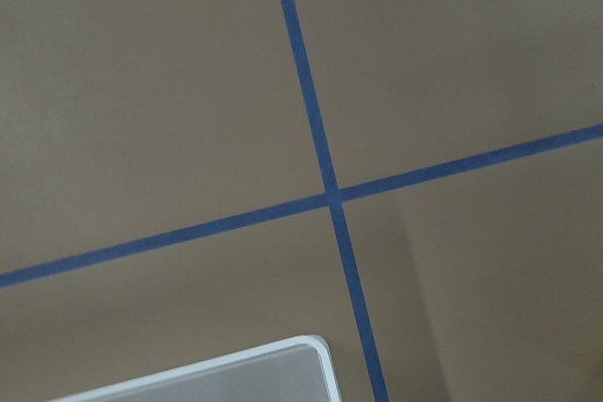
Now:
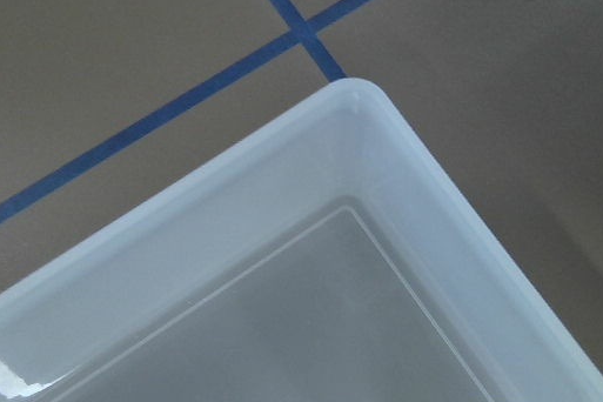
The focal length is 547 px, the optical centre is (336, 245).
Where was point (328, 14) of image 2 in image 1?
[357, 190]
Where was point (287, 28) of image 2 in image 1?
[323, 191]
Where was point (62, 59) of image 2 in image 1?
[156, 156]
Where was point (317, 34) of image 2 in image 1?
[343, 204]
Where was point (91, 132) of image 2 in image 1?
[160, 221]
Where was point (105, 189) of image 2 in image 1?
[157, 268]
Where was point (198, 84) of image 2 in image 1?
[245, 212]
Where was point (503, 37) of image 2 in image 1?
[478, 257]
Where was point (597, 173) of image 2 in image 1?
[499, 386]
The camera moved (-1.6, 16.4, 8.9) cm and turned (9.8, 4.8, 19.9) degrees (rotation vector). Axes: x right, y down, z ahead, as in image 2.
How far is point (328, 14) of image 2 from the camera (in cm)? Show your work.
Match in image 1: (357, 190)
Lens distortion: small
With the camera's turn undone = (357, 190) rotated by (-9.8, -4.8, -19.9) degrees = (308, 286)
Disparity in y = 286 - 14 = 272 px
Pixels from centre = 286 - 245 = 41 px
Depth = (focal length * move down - pixels from centre * move ahead) / disparity = (547 * 16.4 - 41 * 8.9) / 272 = (8970.8 - 364.9) / 272 = 8605.9 / 272 = 31.6 cm
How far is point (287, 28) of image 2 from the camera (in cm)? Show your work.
Match in image 1: (323, 191)
Lens distortion: small
With the camera's turn undone = (323, 191) rotated by (-9.8, -4.8, -19.9) degrees = (276, 299)
Disparity in y = 299 - 28 = 271 px
Pixels from centre = 299 - 245 = 54 px
Depth = (focal length * move down - pixels from centre * move ahead) / disparity = (547 * 16.4 - 54 * 8.9) / 271 = (8970.8 - 480.6) / 271 = 8490.2 / 271 = 31.3 cm
